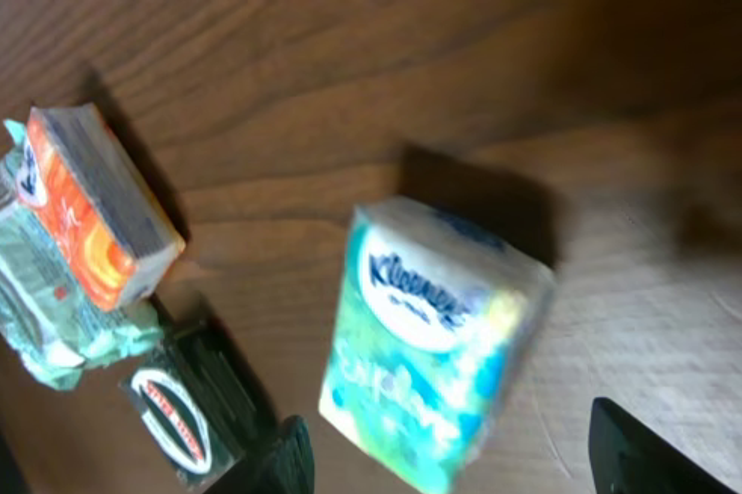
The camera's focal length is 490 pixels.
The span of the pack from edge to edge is 2.0 inches.
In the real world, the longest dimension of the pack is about 2.9 inches.
